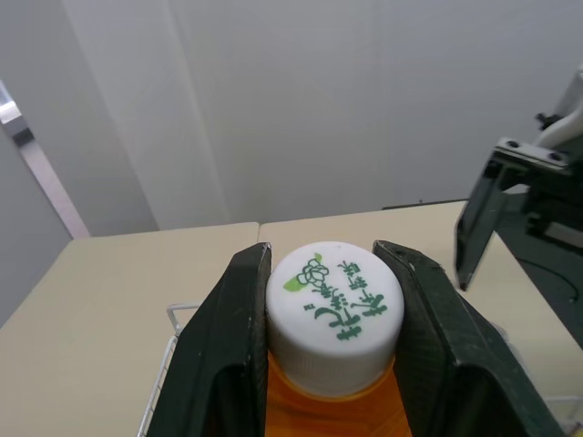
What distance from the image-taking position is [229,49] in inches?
32.63

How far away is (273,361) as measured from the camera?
3.20 inches

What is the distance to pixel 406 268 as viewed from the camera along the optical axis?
0.258ft

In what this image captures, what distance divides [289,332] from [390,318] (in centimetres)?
2.1

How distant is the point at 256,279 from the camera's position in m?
0.074

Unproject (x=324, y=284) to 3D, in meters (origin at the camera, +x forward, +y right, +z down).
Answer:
(0.079, 0.007, 0.014)

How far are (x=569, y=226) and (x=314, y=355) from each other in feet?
0.519

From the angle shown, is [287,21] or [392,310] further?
[287,21]

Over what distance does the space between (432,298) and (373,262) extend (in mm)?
18

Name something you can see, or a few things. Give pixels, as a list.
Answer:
- plain white wall [273, 91]

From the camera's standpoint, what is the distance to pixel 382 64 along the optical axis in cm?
84.7

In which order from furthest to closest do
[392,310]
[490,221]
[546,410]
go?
[490,221], [392,310], [546,410]

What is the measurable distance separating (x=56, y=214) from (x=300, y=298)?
90.0cm

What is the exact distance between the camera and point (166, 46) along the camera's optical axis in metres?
0.810

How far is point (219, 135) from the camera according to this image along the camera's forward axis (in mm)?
939

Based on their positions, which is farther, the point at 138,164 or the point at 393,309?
the point at 138,164

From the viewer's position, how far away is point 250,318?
2.54 inches

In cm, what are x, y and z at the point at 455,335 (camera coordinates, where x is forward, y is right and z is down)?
(6.0, 2.8, 1.9)
